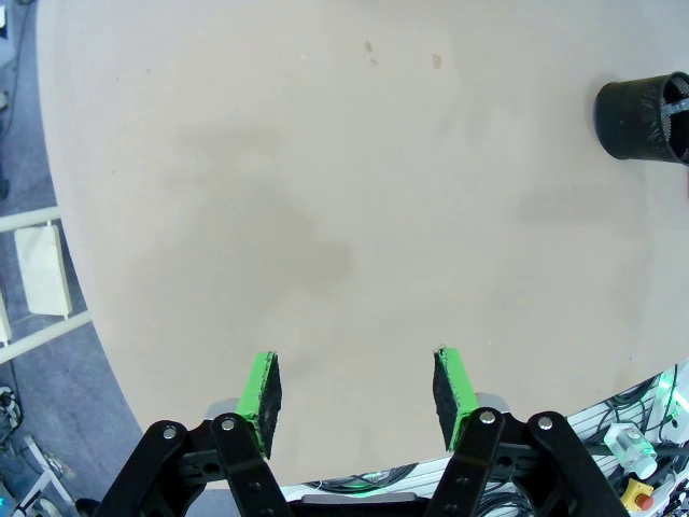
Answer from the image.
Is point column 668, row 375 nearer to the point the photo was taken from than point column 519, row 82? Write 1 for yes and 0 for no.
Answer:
0
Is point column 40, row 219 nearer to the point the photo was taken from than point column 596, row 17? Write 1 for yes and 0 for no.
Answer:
0
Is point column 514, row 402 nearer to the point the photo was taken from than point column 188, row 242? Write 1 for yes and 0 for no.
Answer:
0
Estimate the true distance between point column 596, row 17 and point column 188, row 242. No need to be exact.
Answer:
The distance is about 18 inches.
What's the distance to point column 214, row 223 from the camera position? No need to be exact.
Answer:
Its depth is about 13 inches.
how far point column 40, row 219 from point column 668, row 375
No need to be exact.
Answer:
71 inches or so.
